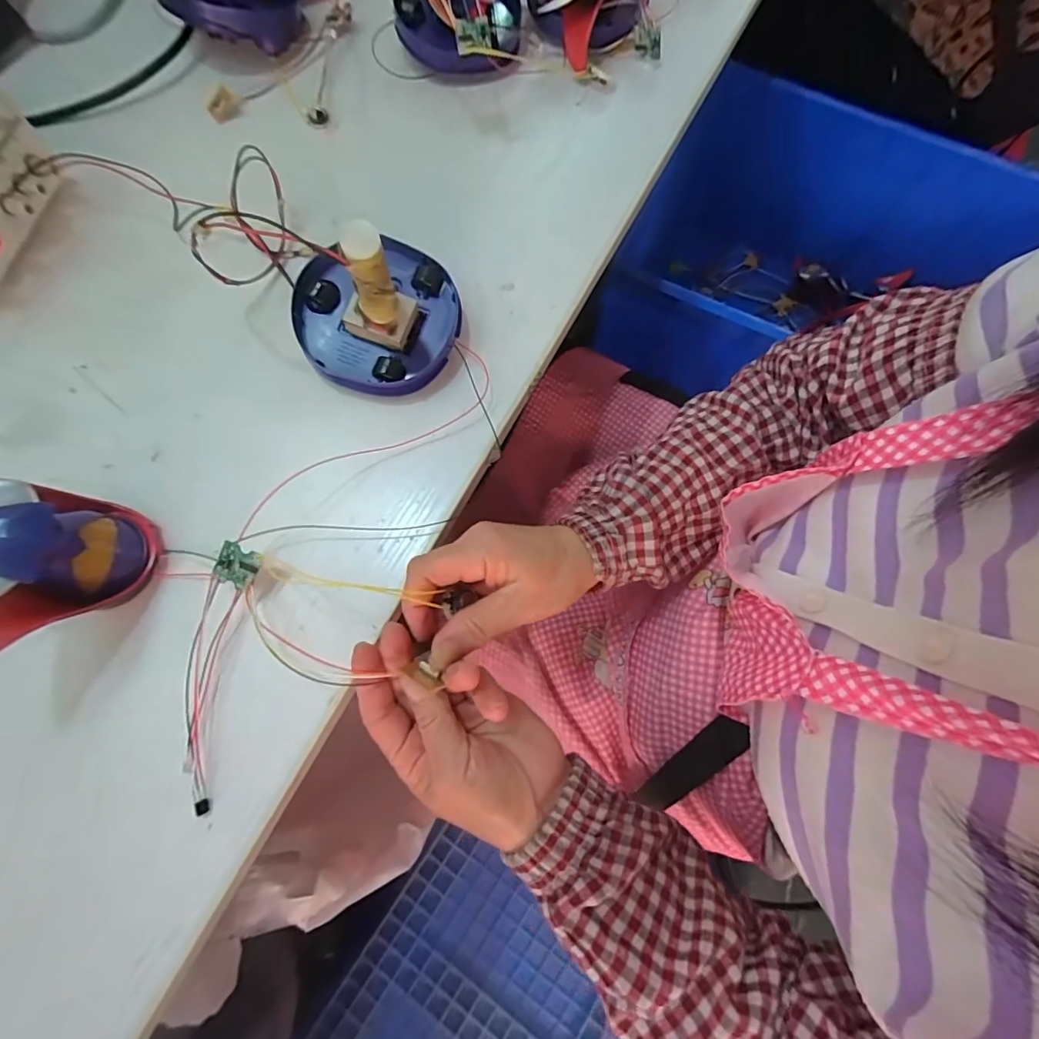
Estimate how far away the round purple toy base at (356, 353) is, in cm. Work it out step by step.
Opposite edges: (290, 315), (462, 315)
Actual span ≈ 11.9 cm
Span in the image = 462 - 290 = 172 px
Focal length ≈ 470 px
Depth = focal length × actual span / span in the image = 470 × 11.9 / 172 = 32.5 cm
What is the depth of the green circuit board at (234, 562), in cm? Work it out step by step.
Opposite edges: (218, 553), (257, 573)
Actual span ≈ 2.6 cm
Span in the image = √((257 - 218)² + (573 - 553)²) = 44 px
Depth = focal length × actual span / span in the image = 470 × 2.6 / 44 = 27.8 cm
